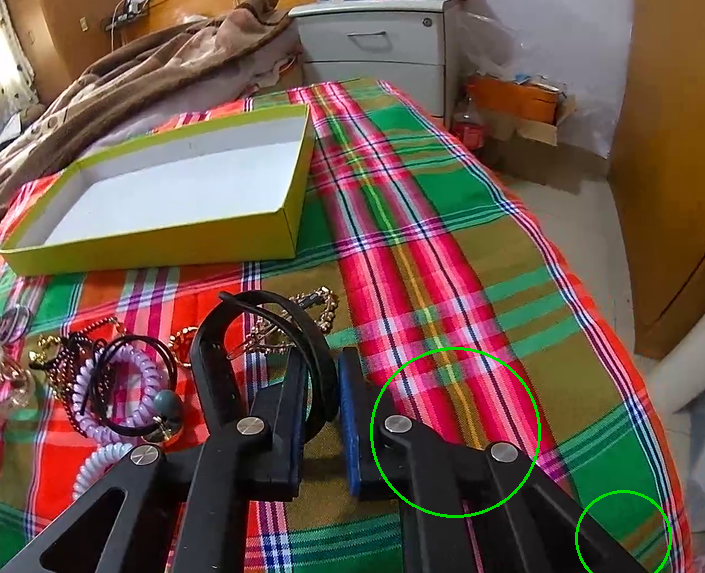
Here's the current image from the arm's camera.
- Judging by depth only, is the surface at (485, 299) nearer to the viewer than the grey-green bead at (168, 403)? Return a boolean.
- false
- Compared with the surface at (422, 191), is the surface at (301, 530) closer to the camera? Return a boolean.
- true
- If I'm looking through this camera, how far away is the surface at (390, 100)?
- 0.317 metres
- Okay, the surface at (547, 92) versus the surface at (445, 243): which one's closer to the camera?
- the surface at (445, 243)
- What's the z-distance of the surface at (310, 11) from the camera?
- 0.661 metres
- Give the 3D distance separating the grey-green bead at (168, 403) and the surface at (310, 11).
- 0.917 metres
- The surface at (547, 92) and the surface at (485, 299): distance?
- 1.023 metres
